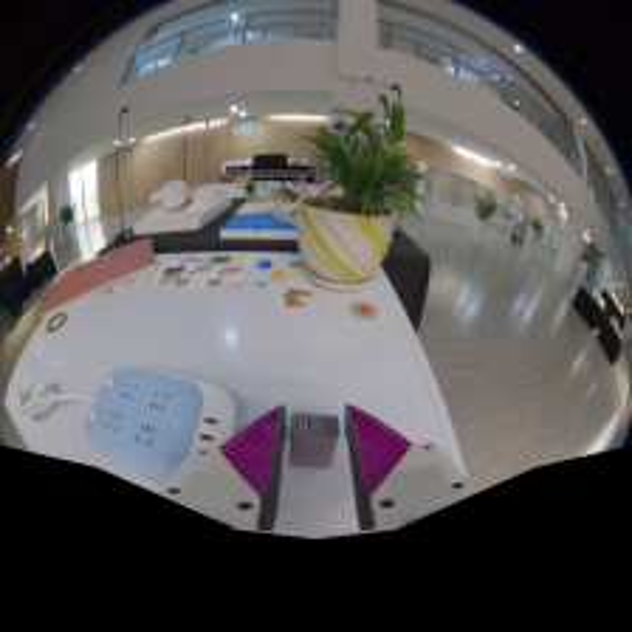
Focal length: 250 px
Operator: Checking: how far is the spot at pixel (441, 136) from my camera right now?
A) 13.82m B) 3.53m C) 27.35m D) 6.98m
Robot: B)
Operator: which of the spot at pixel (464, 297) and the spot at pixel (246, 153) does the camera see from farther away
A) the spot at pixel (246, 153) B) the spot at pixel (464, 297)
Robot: A)
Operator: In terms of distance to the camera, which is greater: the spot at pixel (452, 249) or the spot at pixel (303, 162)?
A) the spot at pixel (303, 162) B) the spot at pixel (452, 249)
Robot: A)
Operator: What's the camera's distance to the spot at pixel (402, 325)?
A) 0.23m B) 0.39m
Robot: B)
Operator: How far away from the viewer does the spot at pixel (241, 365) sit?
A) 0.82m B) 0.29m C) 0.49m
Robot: B)
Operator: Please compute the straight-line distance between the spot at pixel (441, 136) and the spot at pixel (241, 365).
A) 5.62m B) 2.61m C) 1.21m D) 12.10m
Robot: A)
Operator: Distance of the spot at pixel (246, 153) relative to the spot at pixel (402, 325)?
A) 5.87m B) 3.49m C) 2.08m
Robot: A)
